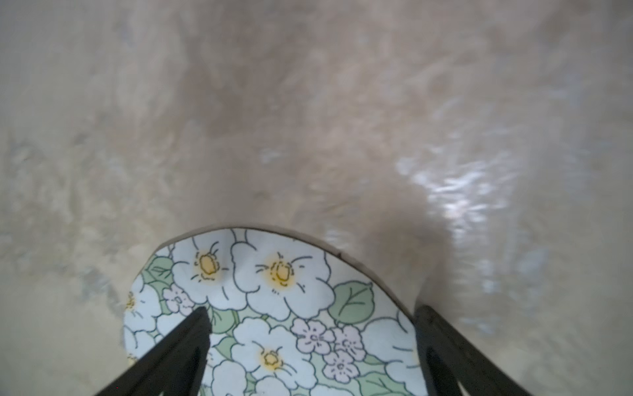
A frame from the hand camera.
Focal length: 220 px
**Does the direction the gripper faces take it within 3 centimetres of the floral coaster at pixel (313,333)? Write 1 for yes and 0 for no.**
1

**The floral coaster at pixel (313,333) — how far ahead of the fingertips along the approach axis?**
About 0.005 metres, forward only.

